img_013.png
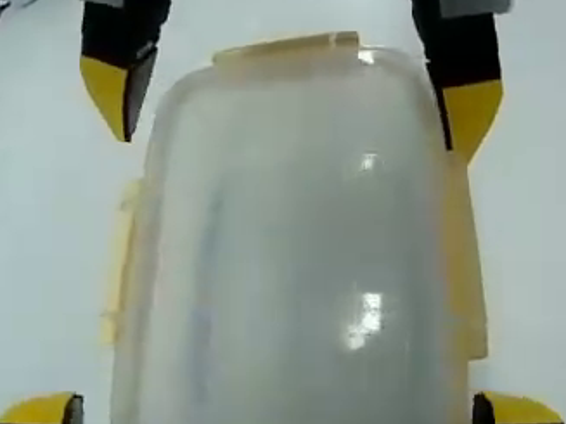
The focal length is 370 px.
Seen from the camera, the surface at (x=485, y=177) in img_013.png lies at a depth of 174 millimeters.
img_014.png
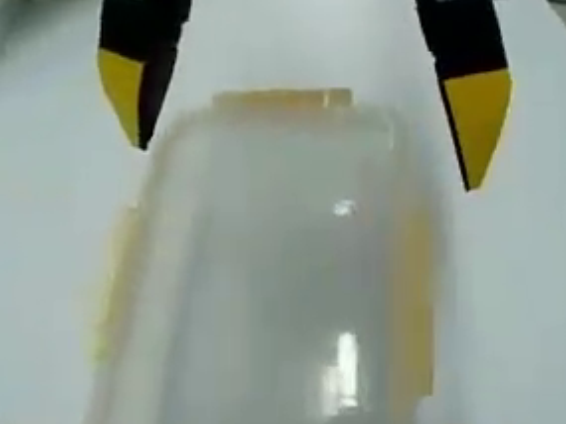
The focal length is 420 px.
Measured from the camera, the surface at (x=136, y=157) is 273 millimeters away.
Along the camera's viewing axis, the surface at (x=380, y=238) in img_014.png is 216 millimeters out.
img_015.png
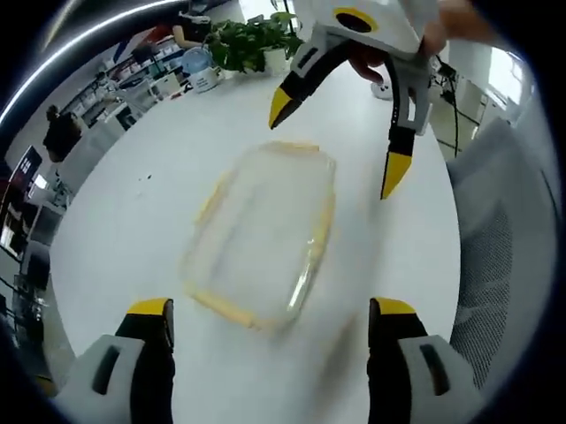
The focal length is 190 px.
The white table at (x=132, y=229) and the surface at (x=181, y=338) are 222 millimeters apart.
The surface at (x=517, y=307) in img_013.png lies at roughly 144 millimeters from the camera.
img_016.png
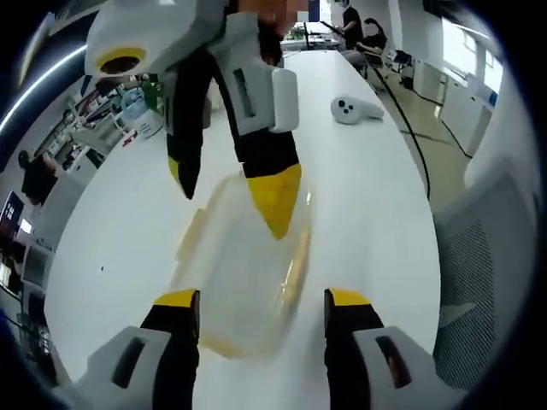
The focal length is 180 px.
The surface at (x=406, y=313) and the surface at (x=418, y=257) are 75 millimeters apart.
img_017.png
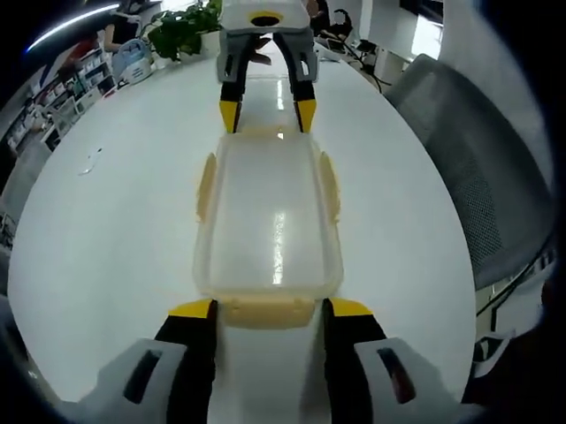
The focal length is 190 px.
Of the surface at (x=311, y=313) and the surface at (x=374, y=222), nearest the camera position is the surface at (x=311, y=313).
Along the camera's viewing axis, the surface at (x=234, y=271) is 133 millimeters out.
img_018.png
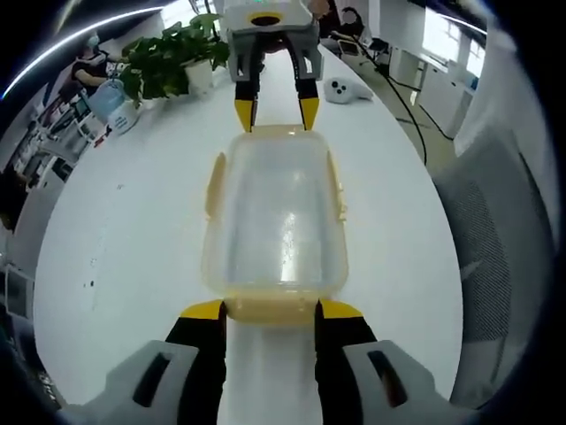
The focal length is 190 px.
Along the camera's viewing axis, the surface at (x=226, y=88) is 459 millimeters out.
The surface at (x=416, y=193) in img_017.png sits 177 millimeters from the camera.
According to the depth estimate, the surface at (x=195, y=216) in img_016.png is 276 millimeters from the camera.
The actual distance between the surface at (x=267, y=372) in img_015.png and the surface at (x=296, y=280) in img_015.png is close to 110 millimeters.
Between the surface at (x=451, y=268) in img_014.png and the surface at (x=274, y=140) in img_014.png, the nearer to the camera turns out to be the surface at (x=451, y=268) in img_014.png.
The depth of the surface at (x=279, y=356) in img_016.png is 145 millimeters.
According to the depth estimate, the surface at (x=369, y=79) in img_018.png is 2141 millimeters from the camera.
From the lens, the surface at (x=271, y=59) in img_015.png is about 488 millimeters away.
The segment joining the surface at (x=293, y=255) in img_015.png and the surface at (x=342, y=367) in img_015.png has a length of 140 millimeters.
